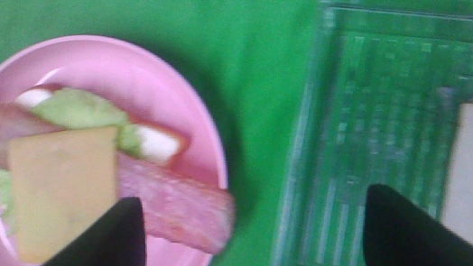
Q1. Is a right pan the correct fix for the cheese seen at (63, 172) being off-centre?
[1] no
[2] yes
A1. [1] no

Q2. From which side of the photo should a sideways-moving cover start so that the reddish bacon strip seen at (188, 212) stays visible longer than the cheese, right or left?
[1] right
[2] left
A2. [2] left

